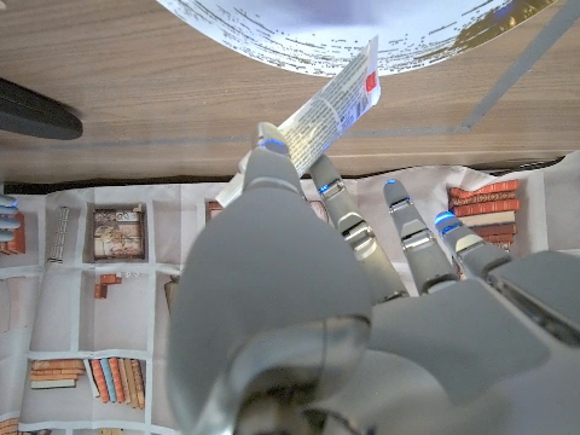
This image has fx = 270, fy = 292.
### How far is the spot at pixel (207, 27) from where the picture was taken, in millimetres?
196 mm

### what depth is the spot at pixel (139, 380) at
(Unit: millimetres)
697 mm

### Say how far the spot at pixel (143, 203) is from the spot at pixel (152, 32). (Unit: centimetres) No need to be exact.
56 cm

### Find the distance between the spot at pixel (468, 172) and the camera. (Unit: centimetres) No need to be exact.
49 cm

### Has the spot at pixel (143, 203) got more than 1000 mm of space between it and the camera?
No

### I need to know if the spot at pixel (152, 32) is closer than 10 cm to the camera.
No

